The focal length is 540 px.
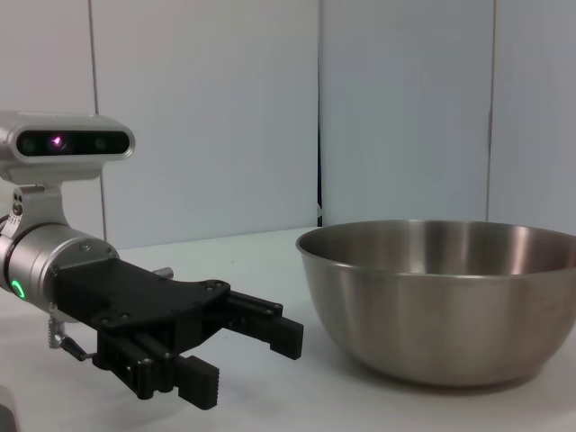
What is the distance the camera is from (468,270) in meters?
0.465

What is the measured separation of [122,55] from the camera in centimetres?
81.1

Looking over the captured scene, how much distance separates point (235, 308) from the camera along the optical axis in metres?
0.310

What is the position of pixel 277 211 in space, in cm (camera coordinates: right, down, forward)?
(-3.0, -1.1, 99.1)

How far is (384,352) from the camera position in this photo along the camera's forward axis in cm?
35.0

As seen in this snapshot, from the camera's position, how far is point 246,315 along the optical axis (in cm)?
31.1

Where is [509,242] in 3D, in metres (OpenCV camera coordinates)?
(0.176, 0.021, 0.447)

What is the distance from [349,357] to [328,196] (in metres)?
0.631

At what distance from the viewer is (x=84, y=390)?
378 millimetres

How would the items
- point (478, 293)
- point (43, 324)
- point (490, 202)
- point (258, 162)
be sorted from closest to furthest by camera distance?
point (478, 293)
point (43, 324)
point (490, 202)
point (258, 162)

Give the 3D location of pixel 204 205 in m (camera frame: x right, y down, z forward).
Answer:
(-0.149, -0.019, 0.908)

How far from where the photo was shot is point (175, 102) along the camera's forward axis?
0.861 m

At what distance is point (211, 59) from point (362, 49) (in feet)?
0.820

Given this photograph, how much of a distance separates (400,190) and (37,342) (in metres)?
0.571

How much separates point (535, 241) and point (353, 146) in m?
0.546

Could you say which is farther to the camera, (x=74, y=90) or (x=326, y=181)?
(x=326, y=181)

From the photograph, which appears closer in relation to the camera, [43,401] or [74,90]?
[43,401]

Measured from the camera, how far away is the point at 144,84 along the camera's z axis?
832 mm

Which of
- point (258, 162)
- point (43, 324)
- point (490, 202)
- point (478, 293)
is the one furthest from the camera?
point (258, 162)

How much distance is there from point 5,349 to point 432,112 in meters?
0.611

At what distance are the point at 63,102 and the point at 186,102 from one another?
0.598 feet

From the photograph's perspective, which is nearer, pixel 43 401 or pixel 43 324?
pixel 43 401

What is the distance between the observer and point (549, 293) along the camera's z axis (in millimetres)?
317
